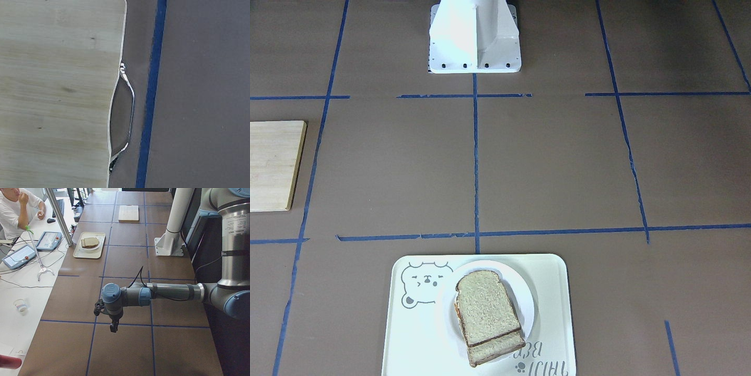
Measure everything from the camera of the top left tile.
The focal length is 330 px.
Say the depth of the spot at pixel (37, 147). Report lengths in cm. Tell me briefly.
I'd estimate 36.3 centimeters.

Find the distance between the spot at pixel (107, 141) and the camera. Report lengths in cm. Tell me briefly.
I'd estimate 35.7 centimeters.

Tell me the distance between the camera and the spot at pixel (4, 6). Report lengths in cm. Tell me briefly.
34.6 centimeters, roughly.

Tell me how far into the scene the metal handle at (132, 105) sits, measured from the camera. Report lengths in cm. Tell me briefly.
35.9 centimeters, roughly.

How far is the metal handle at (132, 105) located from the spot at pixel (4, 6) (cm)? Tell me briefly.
Around 17.1 centimeters, point to point.

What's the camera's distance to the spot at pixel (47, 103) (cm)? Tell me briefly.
About 35.5 centimeters.

